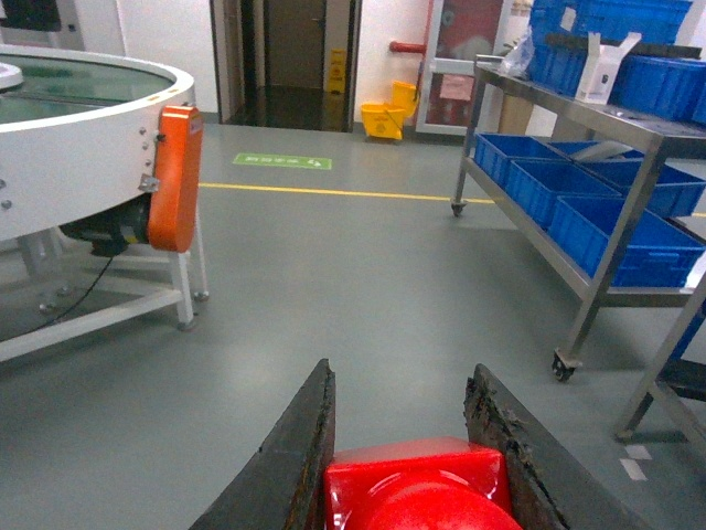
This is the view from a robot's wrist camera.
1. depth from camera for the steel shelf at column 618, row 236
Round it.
About 1.3 meters.
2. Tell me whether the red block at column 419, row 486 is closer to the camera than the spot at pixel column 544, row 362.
Yep.
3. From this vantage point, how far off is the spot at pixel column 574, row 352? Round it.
About 1.6 meters.
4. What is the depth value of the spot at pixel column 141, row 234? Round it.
About 1.3 meters.
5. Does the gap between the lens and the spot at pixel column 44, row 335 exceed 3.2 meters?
Nope.
